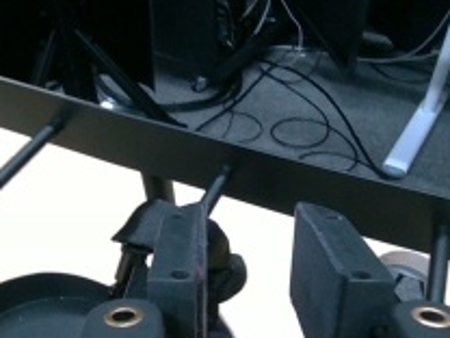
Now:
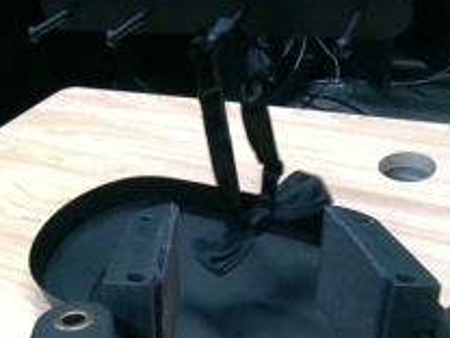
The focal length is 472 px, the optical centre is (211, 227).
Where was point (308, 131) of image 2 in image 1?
hidden
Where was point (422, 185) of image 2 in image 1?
hidden
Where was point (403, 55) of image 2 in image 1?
[369, 27]
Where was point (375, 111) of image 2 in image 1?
[336, 89]
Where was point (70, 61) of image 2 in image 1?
out of view
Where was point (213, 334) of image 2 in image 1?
out of view
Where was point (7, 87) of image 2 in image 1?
out of view
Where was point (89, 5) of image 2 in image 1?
out of view
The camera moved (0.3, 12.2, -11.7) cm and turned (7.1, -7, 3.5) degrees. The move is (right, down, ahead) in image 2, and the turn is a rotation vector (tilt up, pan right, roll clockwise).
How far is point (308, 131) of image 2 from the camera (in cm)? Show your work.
In image 1: hidden, so can't triangulate
Depth ≈ 51.1 cm
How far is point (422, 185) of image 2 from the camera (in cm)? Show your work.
In image 1: hidden, so can't triangulate
Depth ≈ 40.7 cm
